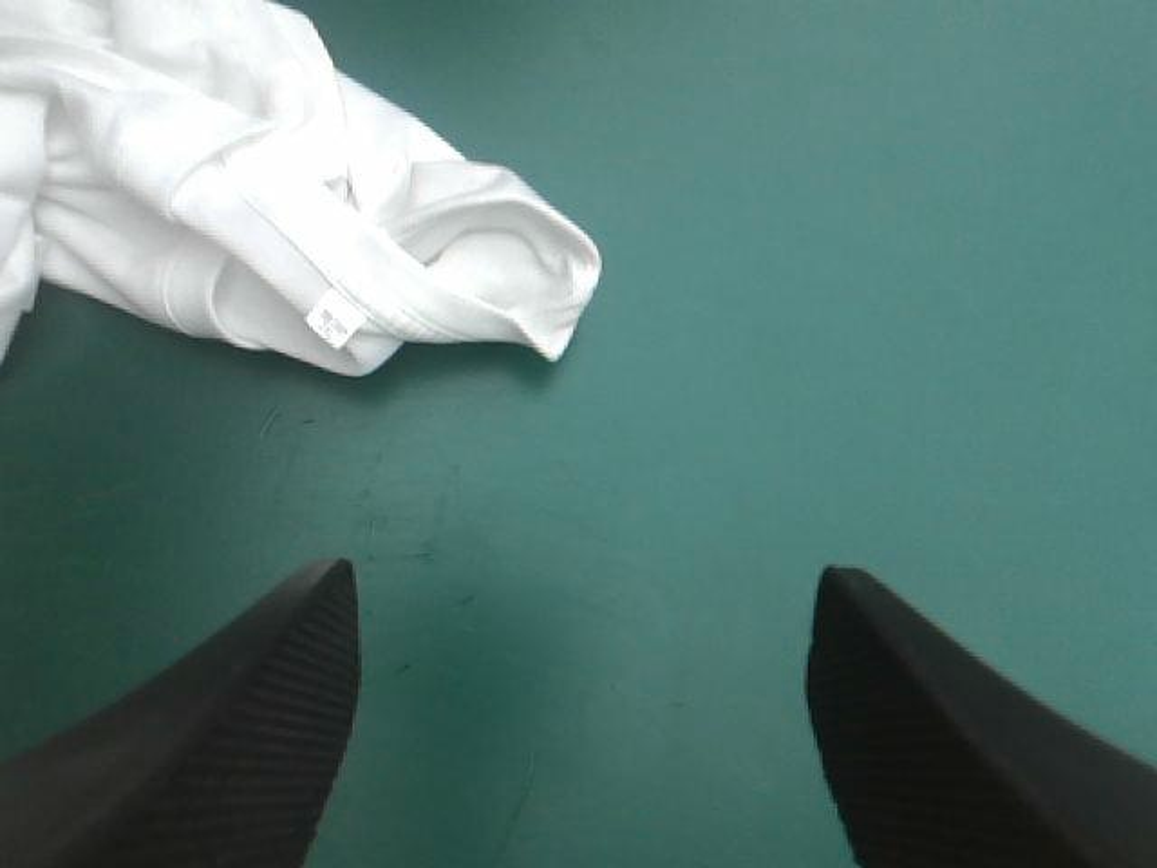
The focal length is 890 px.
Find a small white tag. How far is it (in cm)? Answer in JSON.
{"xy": [335, 317], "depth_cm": 31.3}
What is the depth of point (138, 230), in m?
0.328
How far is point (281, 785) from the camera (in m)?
0.095
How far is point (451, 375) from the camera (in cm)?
35.5
